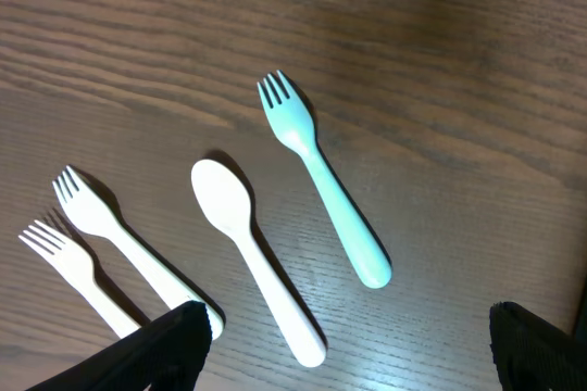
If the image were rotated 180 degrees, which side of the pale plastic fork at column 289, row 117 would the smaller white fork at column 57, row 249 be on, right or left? right
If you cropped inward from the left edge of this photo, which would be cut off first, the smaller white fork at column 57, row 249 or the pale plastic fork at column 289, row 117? the smaller white fork
